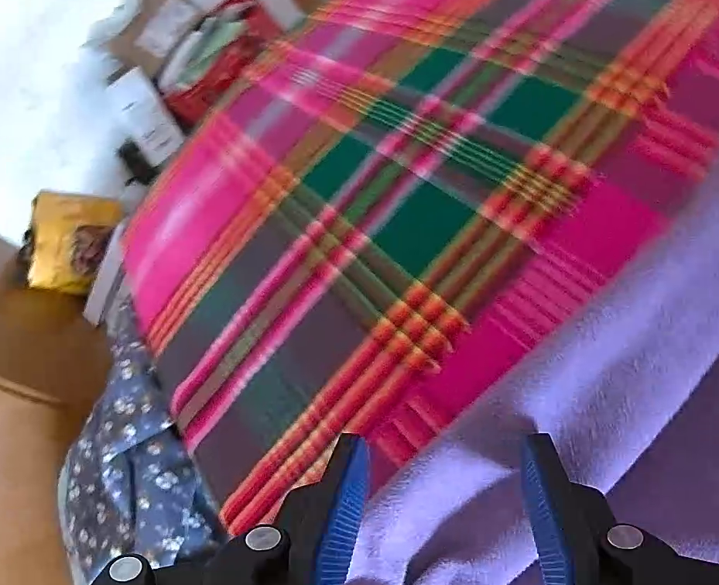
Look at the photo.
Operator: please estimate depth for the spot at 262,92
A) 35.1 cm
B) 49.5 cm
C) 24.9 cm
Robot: A)
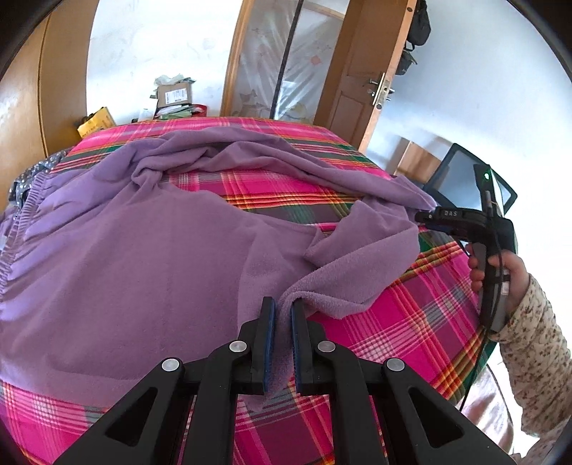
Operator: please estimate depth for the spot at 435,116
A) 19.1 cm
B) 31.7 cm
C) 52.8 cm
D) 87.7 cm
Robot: D)
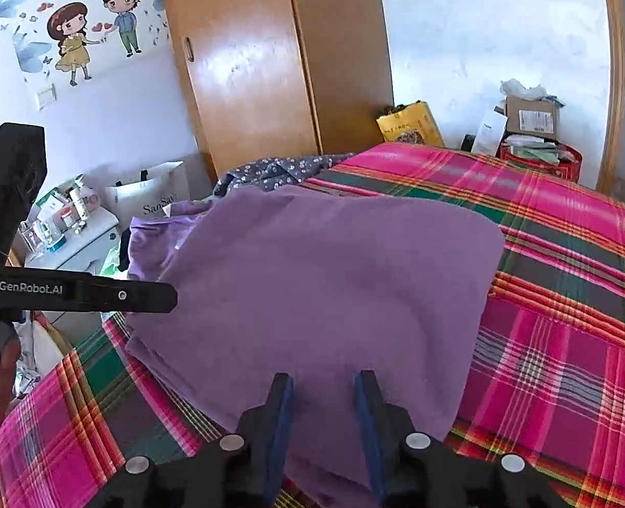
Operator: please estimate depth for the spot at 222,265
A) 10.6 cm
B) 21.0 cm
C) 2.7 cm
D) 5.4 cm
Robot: B)
